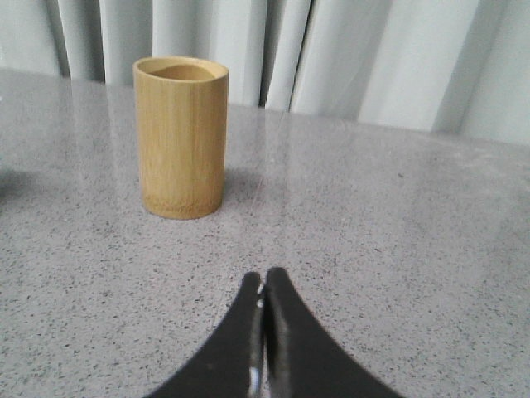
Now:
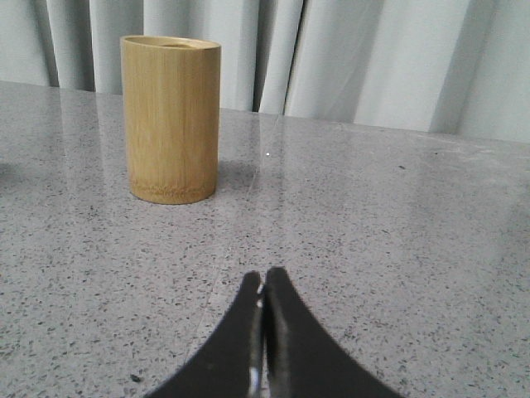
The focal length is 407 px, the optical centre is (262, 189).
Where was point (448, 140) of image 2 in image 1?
[449, 142]
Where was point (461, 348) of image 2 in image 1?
[435, 375]
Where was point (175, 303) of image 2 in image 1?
[184, 326]
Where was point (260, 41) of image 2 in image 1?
[268, 38]
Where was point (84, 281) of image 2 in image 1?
[103, 303]
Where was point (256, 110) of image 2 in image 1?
[262, 105]
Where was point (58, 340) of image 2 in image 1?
[83, 362]
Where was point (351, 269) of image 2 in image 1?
[343, 292]
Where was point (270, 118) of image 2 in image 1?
[276, 116]
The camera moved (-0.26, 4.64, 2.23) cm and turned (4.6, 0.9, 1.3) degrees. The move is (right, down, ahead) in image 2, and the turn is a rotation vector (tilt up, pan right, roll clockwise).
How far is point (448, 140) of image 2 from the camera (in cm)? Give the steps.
Match in image 1: (449, 142)
Lens distortion: small
Corrected for the turn = (449, 142) rotated by (-4.6, -0.9, -1.3) degrees = (439, 171)
Disparity in y = 171 - 140 = 31 px
Pixels from centre = 171 - 189 = -18 px
Depth = (focal length × move down - pixels from centre × move ahead) / disparity = (407 × 4.64 - (-18) × 2.23) / 31 = (1888.48 - (-40.14)) / 31 = 1928.62 / 31 = 62.2 cm
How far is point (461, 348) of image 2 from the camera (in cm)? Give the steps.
Match in image 1: (435, 375)
Lens distortion: small
Corrected for the turn = (435, 375) rotated by (-4.6, -0.9, -1.3) degrees = (439, 411)
Disparity in y = 411 - 348 = 63 px
Pixels from centre = 411 - 189 = 222 px
Depth = (focal length × move down - pixels from centre × move ahead) / disparity = (407 × 4.64 - 222 × 2.23) / 63 = (1888.48 - 495.06) / 63 = 1393.42 / 63 = 22.1 cm
